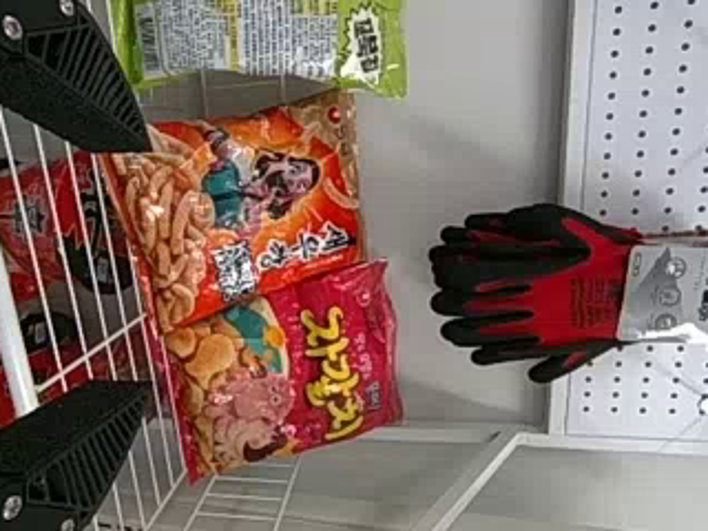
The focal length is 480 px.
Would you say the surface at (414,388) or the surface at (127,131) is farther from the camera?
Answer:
the surface at (414,388)
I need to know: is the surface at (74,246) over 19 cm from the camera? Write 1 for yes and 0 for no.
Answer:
1
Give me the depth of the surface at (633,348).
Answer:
45.8 cm
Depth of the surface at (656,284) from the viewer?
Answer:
37.5 cm
